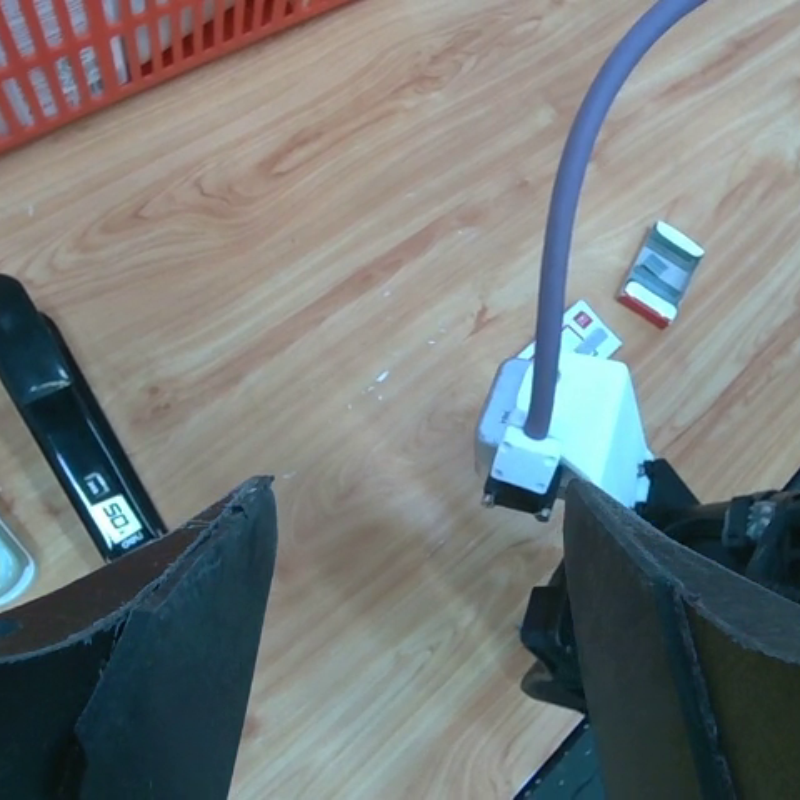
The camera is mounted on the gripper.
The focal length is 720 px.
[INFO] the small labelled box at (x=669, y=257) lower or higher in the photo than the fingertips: higher
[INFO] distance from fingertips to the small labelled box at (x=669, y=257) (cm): 39.8
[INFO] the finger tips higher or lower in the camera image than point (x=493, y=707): higher
